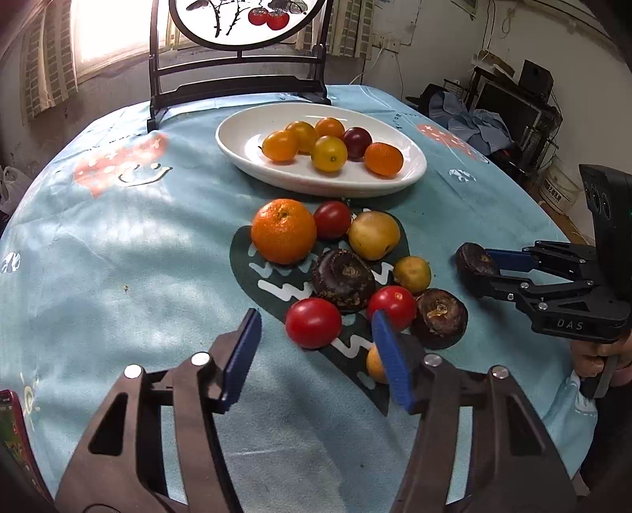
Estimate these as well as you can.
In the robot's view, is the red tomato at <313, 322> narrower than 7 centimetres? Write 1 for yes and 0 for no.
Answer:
1
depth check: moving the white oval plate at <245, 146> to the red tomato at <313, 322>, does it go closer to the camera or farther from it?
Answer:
Closer.
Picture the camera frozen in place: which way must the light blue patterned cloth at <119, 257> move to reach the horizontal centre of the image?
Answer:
Right.
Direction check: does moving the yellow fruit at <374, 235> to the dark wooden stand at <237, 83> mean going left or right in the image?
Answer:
Left.
